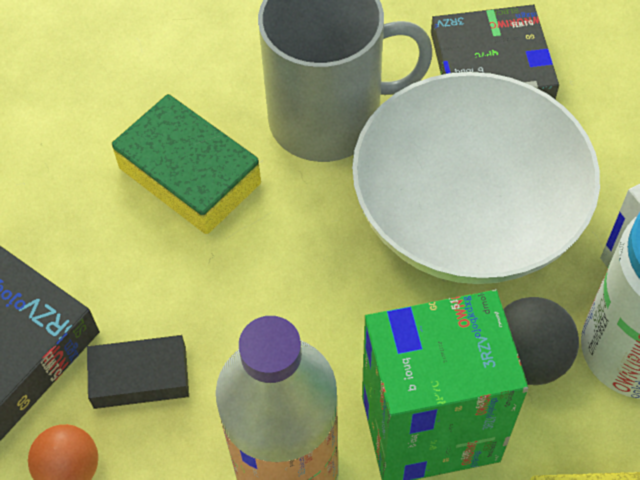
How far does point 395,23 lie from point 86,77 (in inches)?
10.13

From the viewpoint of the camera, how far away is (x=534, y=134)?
0.791 m

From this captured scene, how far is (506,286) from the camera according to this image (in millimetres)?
760

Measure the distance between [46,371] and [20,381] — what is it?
0.023m

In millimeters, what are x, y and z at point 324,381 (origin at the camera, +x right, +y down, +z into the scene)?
(2, 73, 565)

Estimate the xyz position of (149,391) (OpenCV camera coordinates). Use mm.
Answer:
(-110, 97, 707)

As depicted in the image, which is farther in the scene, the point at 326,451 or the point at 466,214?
the point at 466,214

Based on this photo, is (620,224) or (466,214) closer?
(620,224)

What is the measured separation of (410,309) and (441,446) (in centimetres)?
9.0

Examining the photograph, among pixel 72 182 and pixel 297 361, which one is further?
pixel 72 182

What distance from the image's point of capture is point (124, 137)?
2.590ft

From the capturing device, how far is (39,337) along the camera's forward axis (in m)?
0.707

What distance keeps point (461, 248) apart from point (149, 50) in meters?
0.299

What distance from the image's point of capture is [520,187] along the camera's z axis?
79.3 cm

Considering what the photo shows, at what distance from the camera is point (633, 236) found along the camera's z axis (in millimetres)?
613

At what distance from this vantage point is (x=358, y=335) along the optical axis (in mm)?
743

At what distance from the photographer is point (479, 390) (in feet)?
1.935
